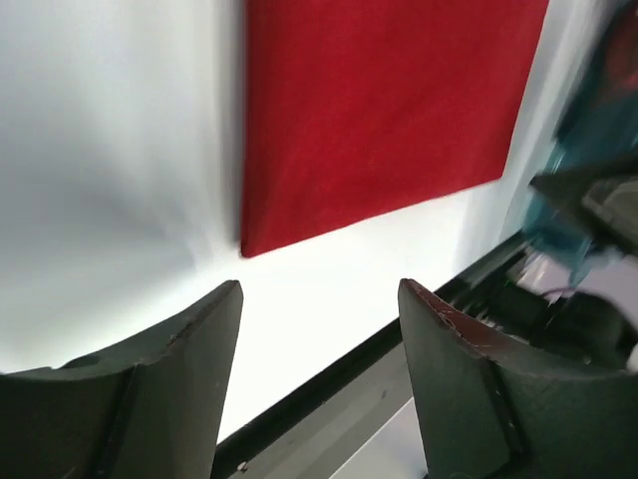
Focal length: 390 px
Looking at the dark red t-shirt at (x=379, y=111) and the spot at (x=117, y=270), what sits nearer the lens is the spot at (x=117, y=270).
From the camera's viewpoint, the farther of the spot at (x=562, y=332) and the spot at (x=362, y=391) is the spot at (x=562, y=332).
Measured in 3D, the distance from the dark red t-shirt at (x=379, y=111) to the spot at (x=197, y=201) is 3.7 in.
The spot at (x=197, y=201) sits 5.5 in from the camera.
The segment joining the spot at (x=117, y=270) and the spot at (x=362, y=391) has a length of 10.0 in.
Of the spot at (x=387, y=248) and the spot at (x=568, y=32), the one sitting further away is the spot at (x=568, y=32).
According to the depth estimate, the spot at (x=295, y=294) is 8.1 in from the camera.
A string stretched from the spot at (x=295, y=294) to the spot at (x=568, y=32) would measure 13.1 in.
